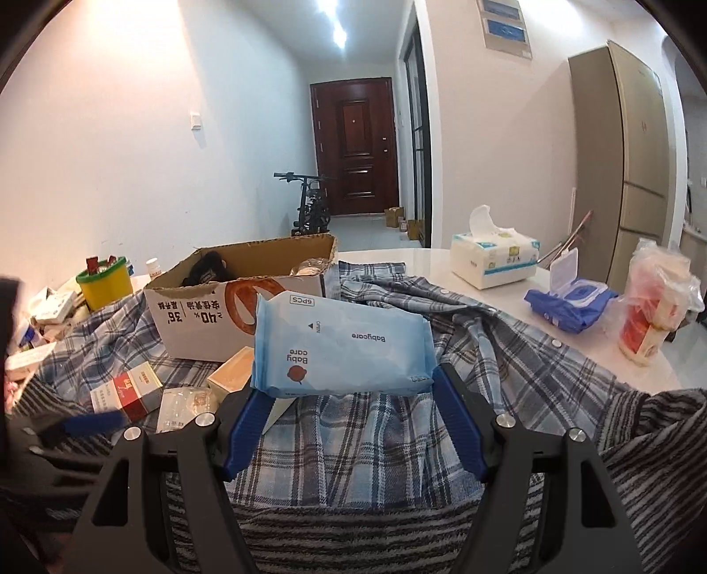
How much more distant than pixel (328, 523) is pixel (243, 195)?
Approximately 61.3 inches.
Length of the straight line joining pixel (328, 523) and pixel (295, 97)?
Approximately 141.5 inches.
pixel (364, 308) or pixel (295, 97) nearer to camera
Pixel (364, 308).
Could you tell me how far apart pixel (243, 195) and pixel (163, 267) really are?
Approximately 35.9 inches.
Please verify whether the lens is less than 10 inches from pixel (562, 394). (Y/N)
Y.
